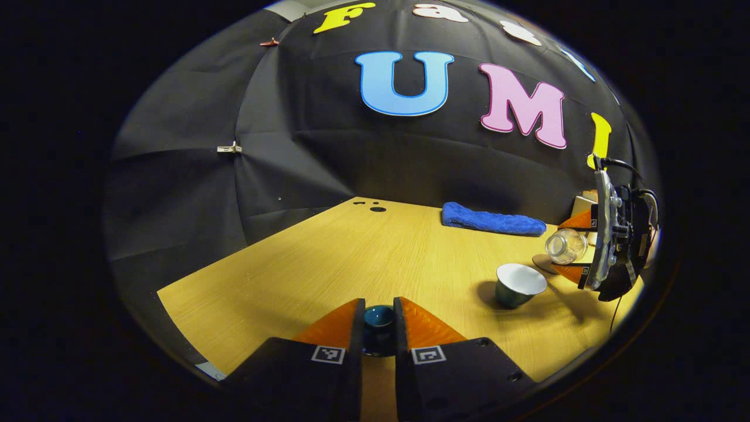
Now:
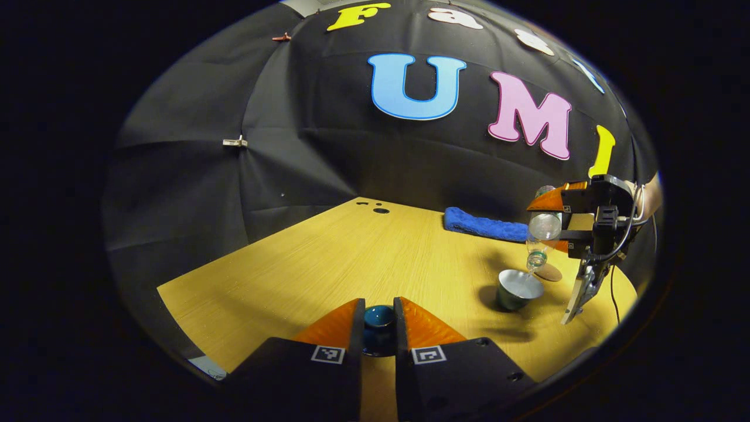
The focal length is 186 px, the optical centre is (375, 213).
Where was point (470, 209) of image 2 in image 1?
[469, 203]
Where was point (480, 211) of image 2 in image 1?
[479, 205]
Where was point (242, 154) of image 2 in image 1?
[237, 160]
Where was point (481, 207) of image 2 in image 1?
[480, 201]
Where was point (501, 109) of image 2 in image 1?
[492, 101]
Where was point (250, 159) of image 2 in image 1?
[245, 164]
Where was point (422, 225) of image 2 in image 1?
[420, 222]
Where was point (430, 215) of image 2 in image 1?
[428, 211]
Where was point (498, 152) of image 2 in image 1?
[494, 144]
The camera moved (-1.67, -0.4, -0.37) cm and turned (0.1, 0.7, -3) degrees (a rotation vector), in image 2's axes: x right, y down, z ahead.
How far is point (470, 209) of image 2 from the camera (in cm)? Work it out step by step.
Same point in image 1: (469, 203)
Lens distortion: too large to triangulate
Depth ~ 61.0 cm
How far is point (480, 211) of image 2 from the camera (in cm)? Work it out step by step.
Same point in image 1: (479, 205)
Lens distortion: too large to triangulate
Depth ~ 59.9 cm
